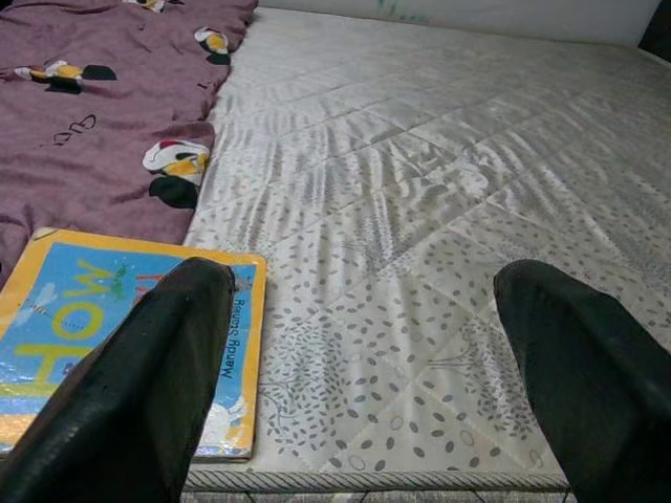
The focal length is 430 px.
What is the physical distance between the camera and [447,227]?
1.583 feet

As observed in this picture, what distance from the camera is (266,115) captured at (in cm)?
66.7

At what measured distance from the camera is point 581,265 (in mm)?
455

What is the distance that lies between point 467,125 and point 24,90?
671 millimetres

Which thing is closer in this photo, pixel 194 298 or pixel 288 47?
pixel 194 298

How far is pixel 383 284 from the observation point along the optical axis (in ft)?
1.311

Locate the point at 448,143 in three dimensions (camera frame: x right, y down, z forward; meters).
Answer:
(0.172, -0.162, 0.660)

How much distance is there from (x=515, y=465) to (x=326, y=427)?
126mm

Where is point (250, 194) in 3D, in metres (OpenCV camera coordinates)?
(-0.100, -0.062, 0.496)

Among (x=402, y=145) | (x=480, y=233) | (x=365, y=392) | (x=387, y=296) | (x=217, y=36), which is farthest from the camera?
(x=217, y=36)

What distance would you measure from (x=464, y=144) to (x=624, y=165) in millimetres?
257

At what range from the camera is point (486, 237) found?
476 mm

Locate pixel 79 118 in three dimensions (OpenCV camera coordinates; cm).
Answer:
(-33.0, -16.6, 54.8)

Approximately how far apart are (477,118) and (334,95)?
0.254m

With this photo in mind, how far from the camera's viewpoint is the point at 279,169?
54.6 centimetres

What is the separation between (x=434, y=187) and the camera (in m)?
0.552

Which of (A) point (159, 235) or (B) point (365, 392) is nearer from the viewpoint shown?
(B) point (365, 392)

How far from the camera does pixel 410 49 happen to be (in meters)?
1.051

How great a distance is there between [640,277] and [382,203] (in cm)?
28.3

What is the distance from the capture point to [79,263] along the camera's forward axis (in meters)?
0.328

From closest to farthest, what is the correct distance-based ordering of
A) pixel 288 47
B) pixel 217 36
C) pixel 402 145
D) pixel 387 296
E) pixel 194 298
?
1. pixel 194 298
2. pixel 387 296
3. pixel 402 145
4. pixel 217 36
5. pixel 288 47

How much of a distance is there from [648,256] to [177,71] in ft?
2.397

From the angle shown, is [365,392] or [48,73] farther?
[48,73]
